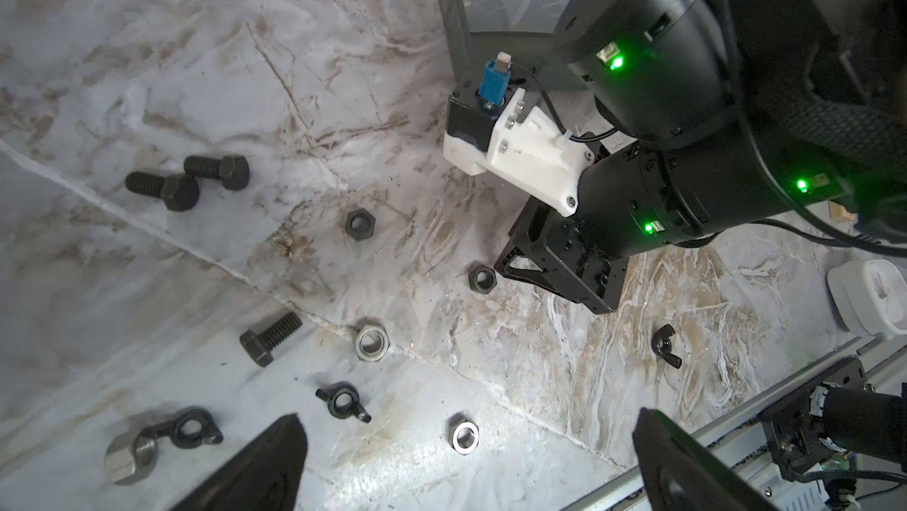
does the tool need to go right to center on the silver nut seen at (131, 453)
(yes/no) no
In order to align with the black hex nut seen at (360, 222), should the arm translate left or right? It's left for the black hex nut seen at (360, 222).
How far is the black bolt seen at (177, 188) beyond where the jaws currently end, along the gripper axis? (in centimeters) Something like 14.5 centimeters.
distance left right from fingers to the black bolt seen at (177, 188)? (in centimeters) Estimate: 18.4 centimeters left.
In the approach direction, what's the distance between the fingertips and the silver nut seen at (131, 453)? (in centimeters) Still 5.6 centimeters.
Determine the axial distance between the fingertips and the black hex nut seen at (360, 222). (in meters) 0.181 meters along the approach axis.
